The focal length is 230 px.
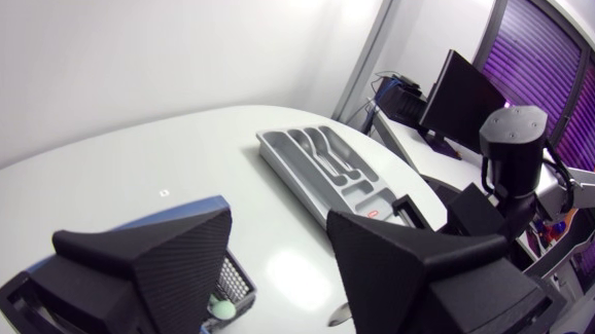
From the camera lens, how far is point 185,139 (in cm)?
55.9

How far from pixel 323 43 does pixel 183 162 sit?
2.604 ft

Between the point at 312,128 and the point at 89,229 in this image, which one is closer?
the point at 89,229

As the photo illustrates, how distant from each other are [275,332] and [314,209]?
25.9 cm

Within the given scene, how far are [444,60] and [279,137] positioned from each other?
183.7 cm

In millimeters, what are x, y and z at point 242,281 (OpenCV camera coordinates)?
(-61, 132, 240)

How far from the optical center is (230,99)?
0.766 meters

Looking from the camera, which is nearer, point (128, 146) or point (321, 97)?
point (128, 146)

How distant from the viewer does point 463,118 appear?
1.085 m

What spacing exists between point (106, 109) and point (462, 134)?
5.428ft

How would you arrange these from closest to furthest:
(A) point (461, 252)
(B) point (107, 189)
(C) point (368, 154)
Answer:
(A) point (461, 252), (B) point (107, 189), (C) point (368, 154)

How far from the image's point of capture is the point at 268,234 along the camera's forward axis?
43.6cm

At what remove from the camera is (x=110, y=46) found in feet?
1.137

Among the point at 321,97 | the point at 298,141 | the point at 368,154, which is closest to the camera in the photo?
the point at 298,141

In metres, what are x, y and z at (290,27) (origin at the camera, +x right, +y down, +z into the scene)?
(-0.016, -0.503, 0.734)

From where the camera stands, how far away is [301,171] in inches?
23.92

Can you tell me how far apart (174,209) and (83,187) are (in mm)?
370

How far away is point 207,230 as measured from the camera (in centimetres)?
7.7

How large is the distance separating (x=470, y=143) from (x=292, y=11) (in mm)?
1302

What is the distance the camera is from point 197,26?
1.602 ft

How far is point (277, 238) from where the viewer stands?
0.435 meters

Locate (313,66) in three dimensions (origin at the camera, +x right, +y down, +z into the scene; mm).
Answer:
(78, -456, 989)
